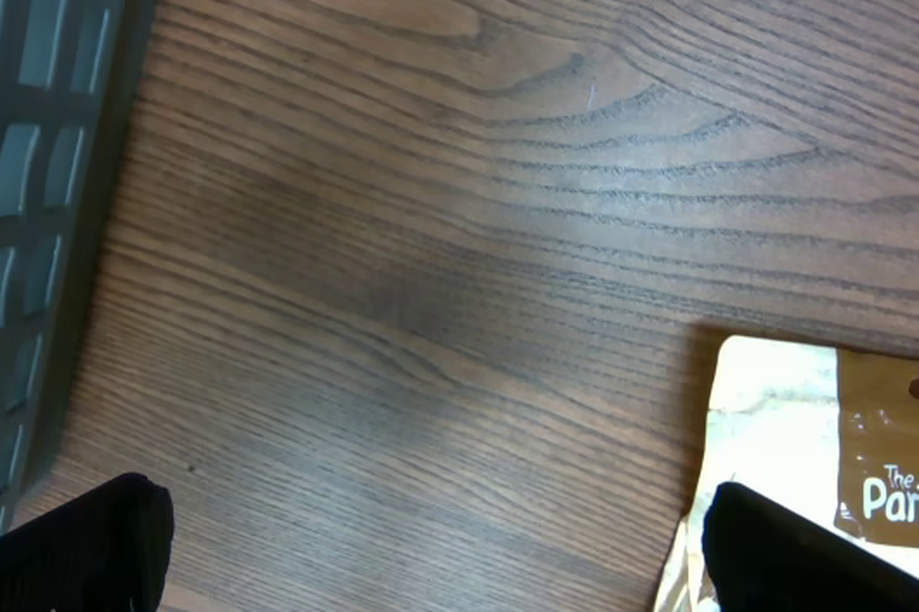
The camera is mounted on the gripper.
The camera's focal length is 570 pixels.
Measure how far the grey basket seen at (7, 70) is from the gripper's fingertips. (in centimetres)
14.5 cm.

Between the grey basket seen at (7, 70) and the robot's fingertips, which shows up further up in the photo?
The grey basket seen at (7, 70).

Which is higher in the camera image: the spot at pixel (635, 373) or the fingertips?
The spot at pixel (635, 373).

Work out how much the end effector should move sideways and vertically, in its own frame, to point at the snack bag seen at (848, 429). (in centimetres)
16.3 cm to the right, 6.5 cm down.

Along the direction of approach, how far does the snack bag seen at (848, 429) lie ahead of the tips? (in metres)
0.104 m.

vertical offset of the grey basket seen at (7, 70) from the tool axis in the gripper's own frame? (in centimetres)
6.4 cm up.

